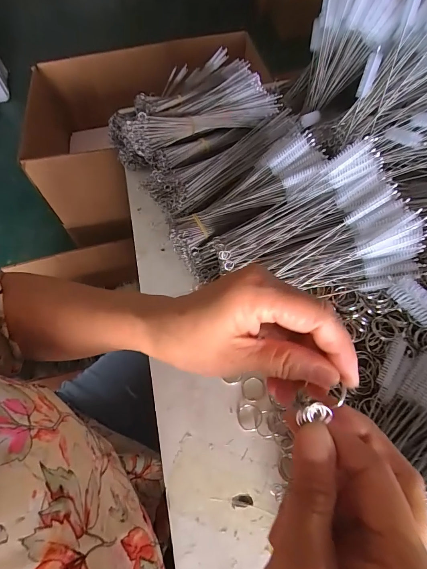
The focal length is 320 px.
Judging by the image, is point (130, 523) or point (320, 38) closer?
point (130, 523)

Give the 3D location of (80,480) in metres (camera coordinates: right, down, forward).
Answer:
(-0.083, 0.122, 0.196)

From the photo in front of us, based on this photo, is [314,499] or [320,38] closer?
[314,499]

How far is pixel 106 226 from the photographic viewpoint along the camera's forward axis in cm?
84.8

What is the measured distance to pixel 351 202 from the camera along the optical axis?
33.7cm

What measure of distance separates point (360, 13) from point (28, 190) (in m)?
1.903

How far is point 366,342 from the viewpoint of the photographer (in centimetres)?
30.8

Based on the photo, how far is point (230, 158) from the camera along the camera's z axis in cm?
43.4

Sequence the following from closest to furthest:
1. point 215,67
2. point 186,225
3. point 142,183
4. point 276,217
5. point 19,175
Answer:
point 276,217 → point 186,225 → point 142,183 → point 215,67 → point 19,175

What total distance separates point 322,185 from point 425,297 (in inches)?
5.95

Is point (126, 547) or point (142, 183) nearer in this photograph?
point (126, 547)

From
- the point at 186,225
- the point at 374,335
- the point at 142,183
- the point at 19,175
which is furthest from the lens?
the point at 19,175

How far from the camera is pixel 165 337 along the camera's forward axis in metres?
0.188

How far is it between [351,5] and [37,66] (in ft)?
2.696

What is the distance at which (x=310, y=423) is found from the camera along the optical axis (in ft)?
0.481

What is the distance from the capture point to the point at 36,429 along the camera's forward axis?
0.190 m

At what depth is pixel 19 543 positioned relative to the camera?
146 mm

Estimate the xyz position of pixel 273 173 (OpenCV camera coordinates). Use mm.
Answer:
(72, -132, 377)

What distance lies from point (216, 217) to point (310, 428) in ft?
0.940

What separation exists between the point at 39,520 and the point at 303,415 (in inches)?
5.60

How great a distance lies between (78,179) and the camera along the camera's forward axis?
0.695 metres

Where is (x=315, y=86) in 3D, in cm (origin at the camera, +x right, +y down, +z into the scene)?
(15.3, -29.7, 47.4)

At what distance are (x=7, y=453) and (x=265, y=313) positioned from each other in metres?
0.155
